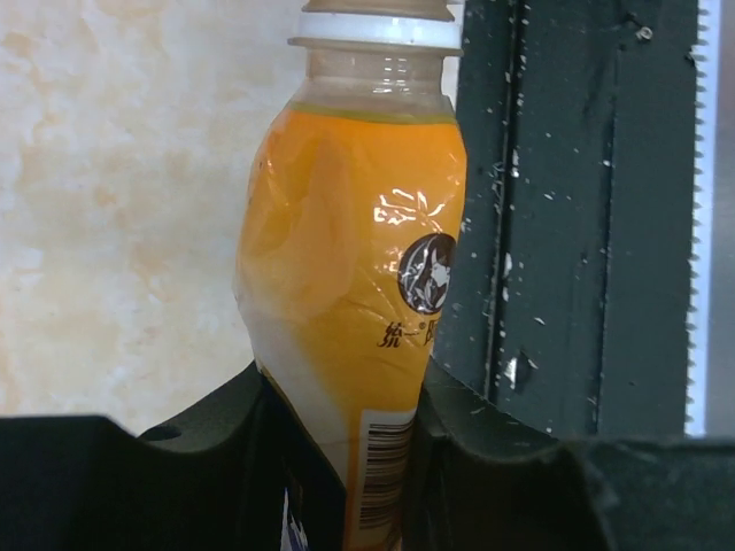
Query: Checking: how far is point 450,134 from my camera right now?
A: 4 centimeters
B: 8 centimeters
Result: B: 8 centimeters
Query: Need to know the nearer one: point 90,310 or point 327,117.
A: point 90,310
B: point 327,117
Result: B: point 327,117
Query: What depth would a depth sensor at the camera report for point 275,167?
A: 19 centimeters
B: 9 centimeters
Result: B: 9 centimeters
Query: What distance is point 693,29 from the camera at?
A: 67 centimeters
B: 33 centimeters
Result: B: 33 centimeters
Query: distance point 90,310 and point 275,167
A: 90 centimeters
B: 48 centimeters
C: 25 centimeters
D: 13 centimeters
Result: C: 25 centimeters
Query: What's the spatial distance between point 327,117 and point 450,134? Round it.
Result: 2 centimeters.
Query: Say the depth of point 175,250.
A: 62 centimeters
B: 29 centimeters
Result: B: 29 centimeters
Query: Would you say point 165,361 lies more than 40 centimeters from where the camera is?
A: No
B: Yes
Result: A: No
